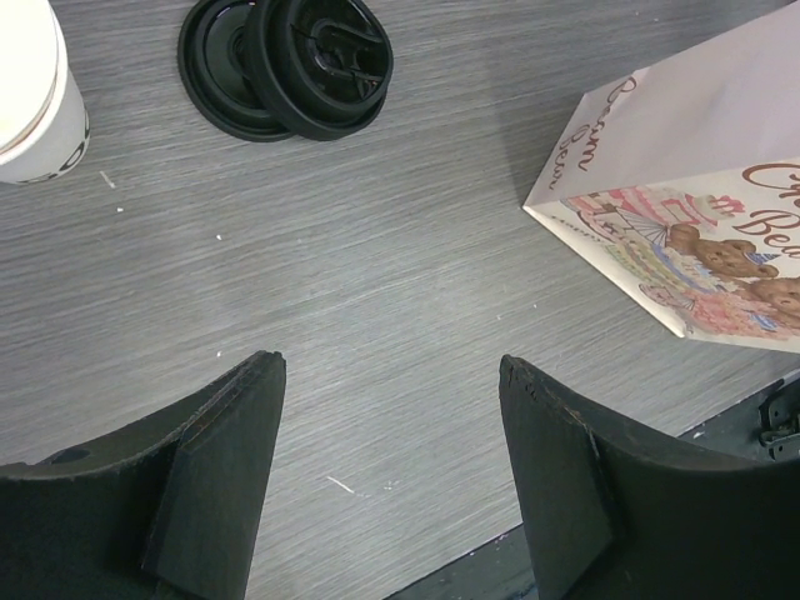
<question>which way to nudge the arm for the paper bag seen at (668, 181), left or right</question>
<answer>Confirmed: right.</answer>
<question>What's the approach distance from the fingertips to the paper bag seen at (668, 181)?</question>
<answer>0.132 meters.</answer>
